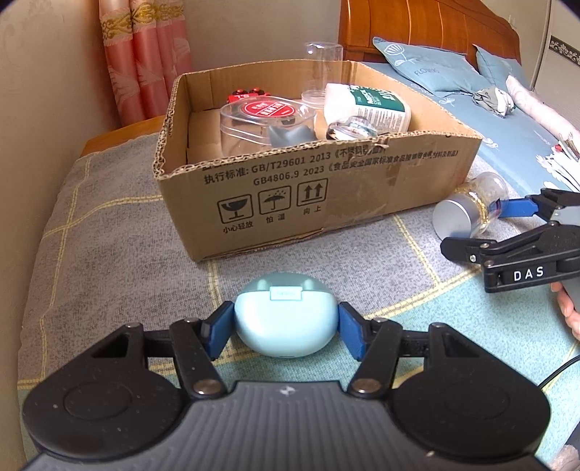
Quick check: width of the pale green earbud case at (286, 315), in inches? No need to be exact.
Probably around 2 inches.
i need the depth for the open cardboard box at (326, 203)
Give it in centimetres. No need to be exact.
18 centimetres.
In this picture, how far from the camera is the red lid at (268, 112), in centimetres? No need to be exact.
The camera is 20 centimetres from the red lid at (268, 112).
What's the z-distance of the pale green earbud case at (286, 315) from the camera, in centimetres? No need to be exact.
It's about 13 centimetres away.
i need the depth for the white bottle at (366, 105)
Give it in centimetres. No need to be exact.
Roughly 23 centimetres.
